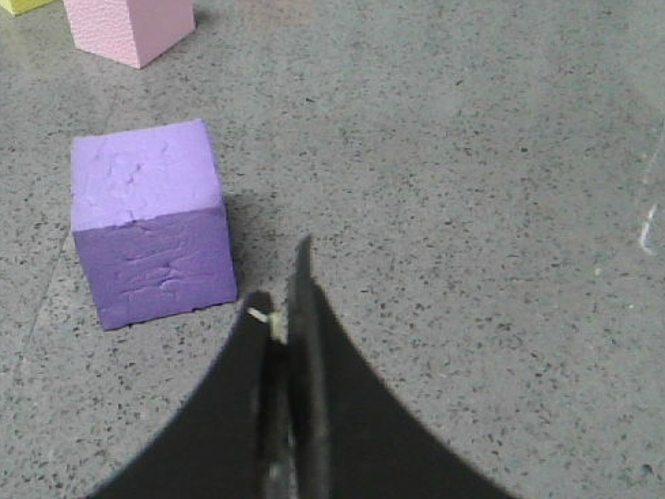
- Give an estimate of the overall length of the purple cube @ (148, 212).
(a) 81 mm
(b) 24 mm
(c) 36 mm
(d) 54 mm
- (a) 81 mm
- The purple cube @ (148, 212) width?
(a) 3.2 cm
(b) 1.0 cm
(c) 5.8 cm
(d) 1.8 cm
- (c) 5.8 cm
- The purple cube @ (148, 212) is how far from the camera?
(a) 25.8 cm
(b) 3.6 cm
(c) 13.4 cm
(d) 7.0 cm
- (a) 25.8 cm
